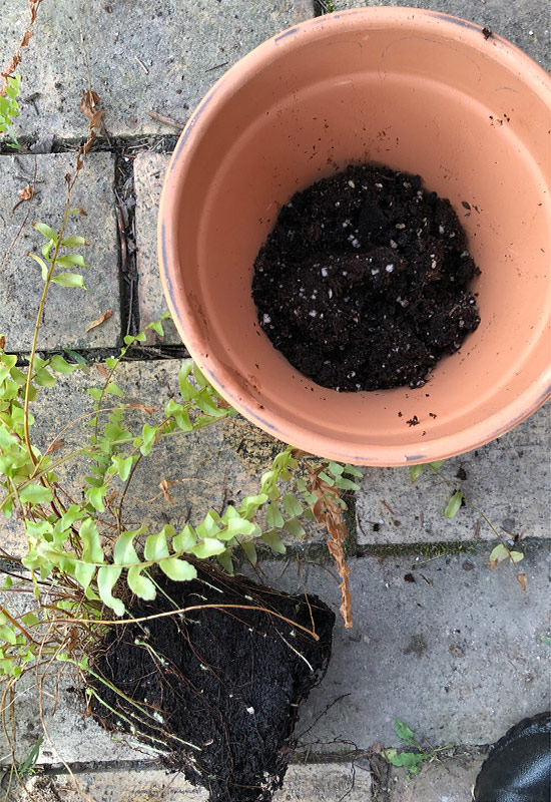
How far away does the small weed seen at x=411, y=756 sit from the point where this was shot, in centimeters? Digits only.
46.5
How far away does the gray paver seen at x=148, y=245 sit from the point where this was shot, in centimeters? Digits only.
46.9
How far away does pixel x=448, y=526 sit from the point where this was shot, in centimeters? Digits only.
46.8
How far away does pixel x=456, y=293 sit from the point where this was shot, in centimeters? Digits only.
41.7
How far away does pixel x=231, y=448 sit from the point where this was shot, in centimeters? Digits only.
46.8
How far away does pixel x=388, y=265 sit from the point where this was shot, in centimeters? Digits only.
40.4
